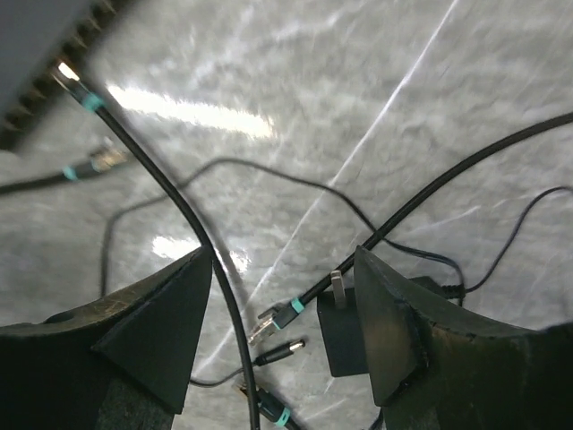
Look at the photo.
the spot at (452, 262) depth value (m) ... 0.224
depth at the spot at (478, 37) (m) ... 0.211
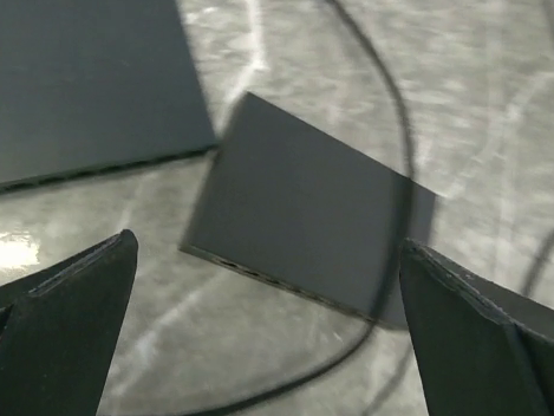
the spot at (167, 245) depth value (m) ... 0.263
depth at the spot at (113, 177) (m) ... 0.256
